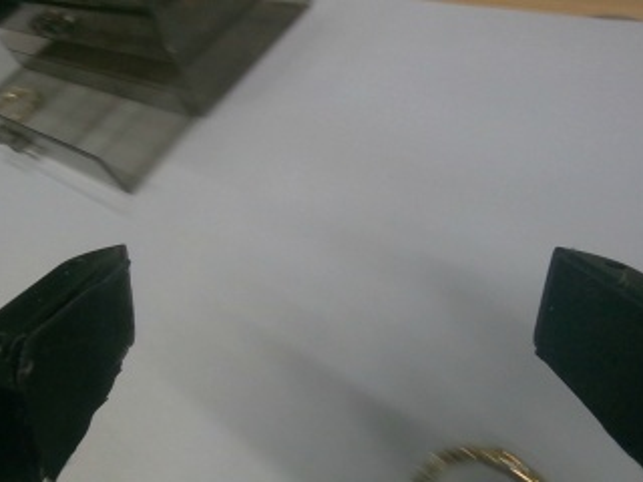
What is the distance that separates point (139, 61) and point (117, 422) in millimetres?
210

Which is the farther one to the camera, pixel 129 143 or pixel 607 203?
pixel 129 143

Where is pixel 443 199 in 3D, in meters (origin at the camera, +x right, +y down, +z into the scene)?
(0.056, -0.019, 0.208)

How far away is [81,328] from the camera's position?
0.216 feet

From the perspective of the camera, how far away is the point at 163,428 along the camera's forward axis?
0.555ft

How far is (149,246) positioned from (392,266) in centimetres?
12.6

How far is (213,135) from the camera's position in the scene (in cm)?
26.5

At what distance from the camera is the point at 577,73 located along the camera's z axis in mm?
238

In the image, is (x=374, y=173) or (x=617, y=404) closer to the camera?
(x=617, y=404)

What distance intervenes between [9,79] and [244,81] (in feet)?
0.766

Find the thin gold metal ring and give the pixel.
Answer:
(477, 462)

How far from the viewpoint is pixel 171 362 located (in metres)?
0.185

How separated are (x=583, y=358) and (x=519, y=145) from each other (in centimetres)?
16.1

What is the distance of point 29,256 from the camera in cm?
23.7

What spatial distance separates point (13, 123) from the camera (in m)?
0.264

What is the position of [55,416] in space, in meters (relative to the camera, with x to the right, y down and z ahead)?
(-0.038, 0.025, 0.060)

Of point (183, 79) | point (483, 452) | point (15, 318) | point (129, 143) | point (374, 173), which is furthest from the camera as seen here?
point (129, 143)

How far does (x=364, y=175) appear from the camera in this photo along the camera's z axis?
0.739 feet
